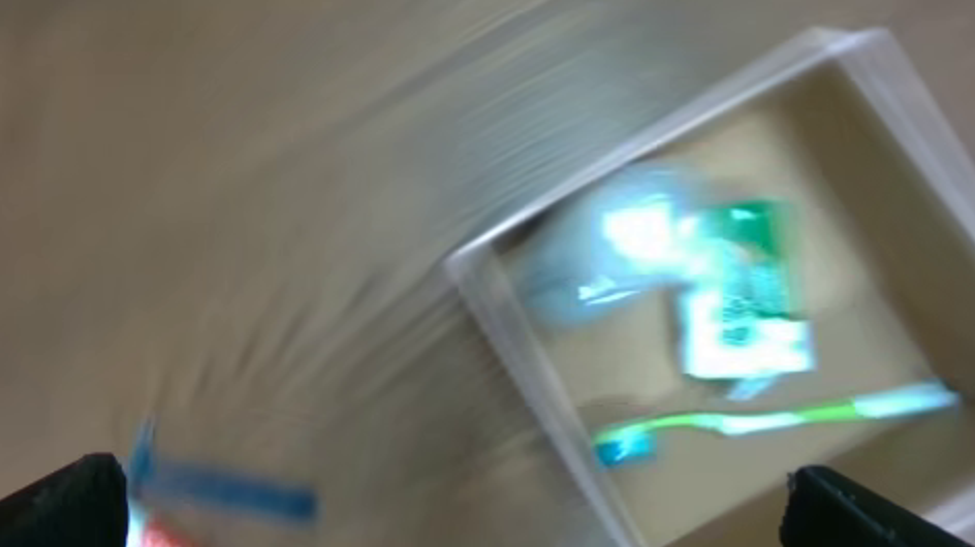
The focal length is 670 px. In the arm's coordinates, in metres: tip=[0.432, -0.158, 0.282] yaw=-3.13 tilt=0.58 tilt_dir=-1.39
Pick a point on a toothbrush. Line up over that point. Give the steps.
Toothbrush: pixel (769, 420)
Spot straight below the gripper: (512, 368)
Error right in the image ≈ 0.140 m
Error up in the image ≈ -0.026 m
Image right, in the arm's axes = (cos(yaw), sin(yaw)) = (cos(-3.13), sin(-3.13)) = (-1.000, -0.012)
Image up, in the arm's axes = (-sin(yaw), cos(yaw)) = (0.012, -1.000)
Move = error right * image right + error up * image up = 0.140 * (-1.000, -0.012) + (-0.026) * (0.012, -1.000) = (-0.140, 0.024) m
Target = tip + move = (0.432, -0.158) + (-0.140, 0.024) = (0.292, -0.134) m
Length of the move = sqrt((-0.140)^2 + 0.024^2) = 0.142 m
Lined up to begin with (within 0.02 m)? 0.142 >= 0.02, so no
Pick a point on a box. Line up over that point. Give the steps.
Box: pixel (509, 325)
Spot straight below the gripper: (512, 368)
Error right in the image ≈ -0.002 m
Error up in the image ≈ 0.025 m
Image right, in the arm's axes = (cos(yaw), sin(yaw)) = (cos(-3.13), sin(-3.13)) = (-1.000, -0.012)
Image up, in the arm's axes = (-sin(yaw), cos(yaw)) = (0.012, -1.000)
Move = error right * image right + error up * image up = -0.002 * (-1.000, -0.012) + 0.025 * (0.012, -1.000) = (0.002, -0.025) m
Target = tip + move = (0.432, -0.158) + (0.002, -0.025) = (0.434, -0.183) m
Length of the move = sqrt(0.002^2 + (-0.025)^2) = 0.025 m
Lined up to begin with (within 0.02 m)? 0.025 >= 0.02, so no
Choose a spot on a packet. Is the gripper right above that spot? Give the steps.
Packet: pixel (738, 292)
Spot straight below the gripper: (512, 368)
Error right in the image ≈ 0.122 m
Error up in the image ≈ 0.044 m
Image right, in the arm's axes = (cos(yaw), sin(yaw)) = (cos(-3.13), sin(-3.13)) = (-1.000, -0.012)
Image up, in the arm's axes = (-sin(yaw), cos(yaw)) = (0.012, -1.000)
Move = error right * image right + error up * image up = 0.122 * (-1.000, -0.012) + 0.044 * (0.012, -1.000) = (-0.121, -0.045) m
Target = tip + move = (0.432, -0.158) + (-0.121, -0.045) = (0.311, -0.203) m
Length of the move = sqrt((-0.121)^2 + (-0.045)^2) = 0.129 m
Lined up (within 0.02 m)? 0.129 >= 0.02, so no
